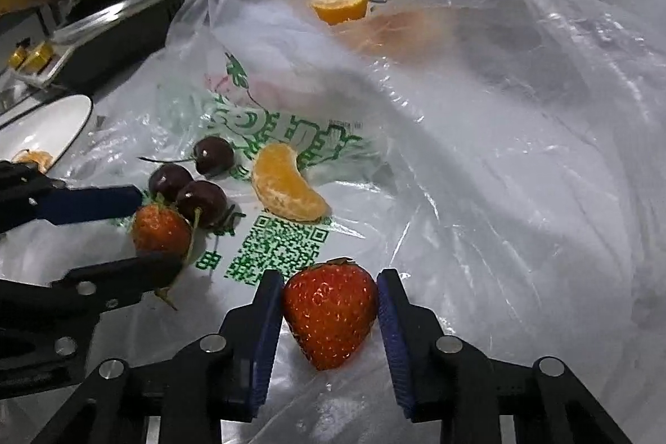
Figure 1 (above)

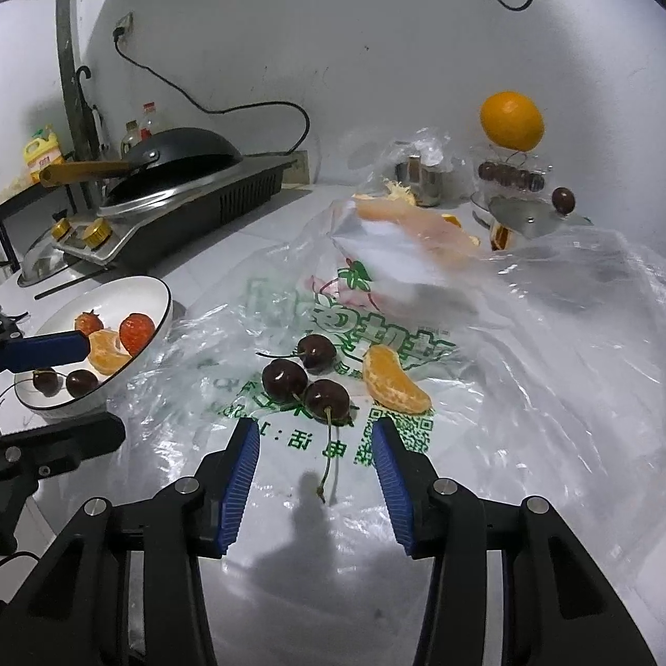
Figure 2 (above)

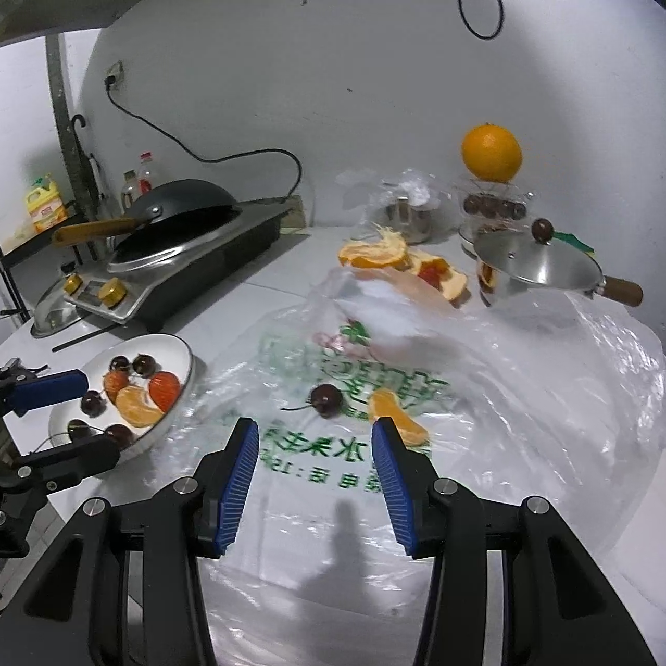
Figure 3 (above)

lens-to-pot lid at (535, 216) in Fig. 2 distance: 257 mm
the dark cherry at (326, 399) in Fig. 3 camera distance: 253 mm
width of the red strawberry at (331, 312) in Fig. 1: 33 mm
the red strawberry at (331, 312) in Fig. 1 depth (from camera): 106 mm
